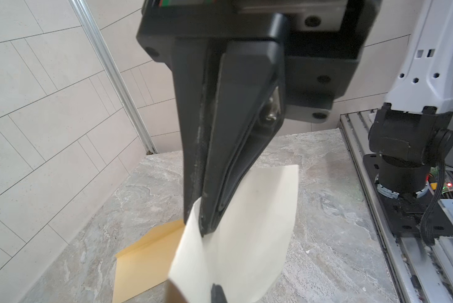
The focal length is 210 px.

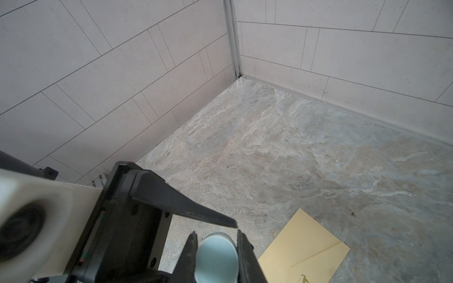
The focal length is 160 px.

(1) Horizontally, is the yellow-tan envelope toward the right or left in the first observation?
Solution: left
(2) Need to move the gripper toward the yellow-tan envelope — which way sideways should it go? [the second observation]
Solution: right
